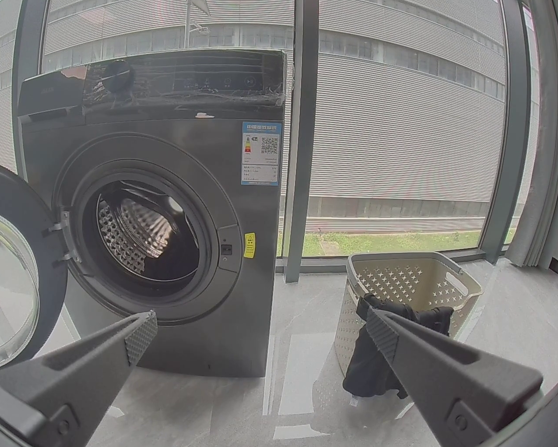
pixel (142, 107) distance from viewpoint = 317 millimetres.
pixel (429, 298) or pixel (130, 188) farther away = Pixel (429, 298).
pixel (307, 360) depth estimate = 719 millimetres.
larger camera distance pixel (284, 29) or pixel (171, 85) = Pixel (284, 29).
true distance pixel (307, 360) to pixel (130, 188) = 743 millimetres.
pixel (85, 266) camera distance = 439 millimetres.
